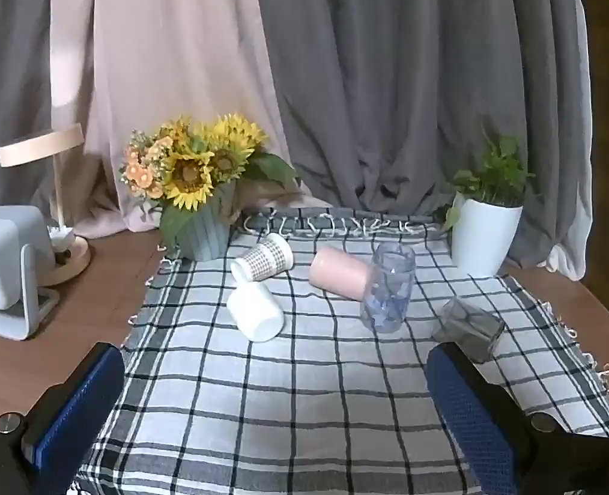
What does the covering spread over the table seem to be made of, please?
It seems to be made of woven fabric.
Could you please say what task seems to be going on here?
The gripper seems to be getting ready to pick up or tidy the cups in front of it.
Distance from the patterned white cup at (x=262, y=256) to the point at (x=274, y=474)?
377 mm
Please report the distance between the lens and the patterned white cup at (x=262, y=256).
629 mm
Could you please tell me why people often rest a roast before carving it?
Resting lets the juices settle back into the meat, so less is lost when it is cut.
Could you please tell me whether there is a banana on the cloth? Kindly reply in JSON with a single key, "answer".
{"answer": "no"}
How far away does the lamp at (x=42, y=146) sit from the point where this was shot?
486 mm
how much further back is the white potted plant at (x=487, y=217) compared to the plain white cup at (x=254, y=311)
128 mm
